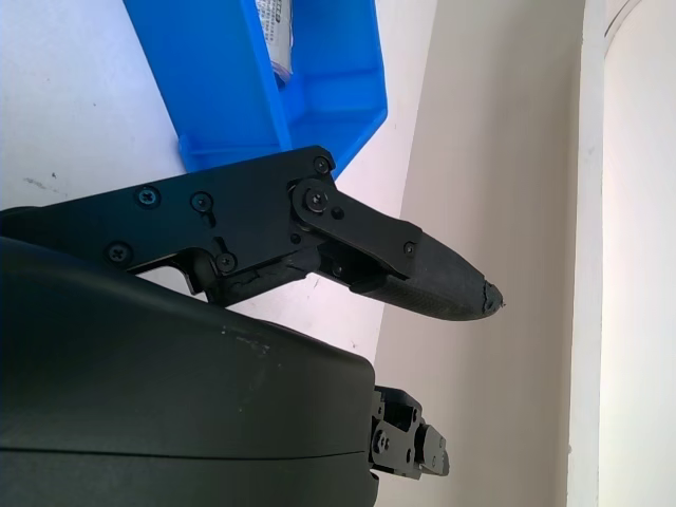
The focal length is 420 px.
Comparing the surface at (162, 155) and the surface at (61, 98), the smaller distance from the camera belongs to the surface at (61, 98).
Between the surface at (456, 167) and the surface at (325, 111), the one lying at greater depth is the surface at (456, 167).
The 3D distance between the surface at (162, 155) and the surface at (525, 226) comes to 43.7 cm.
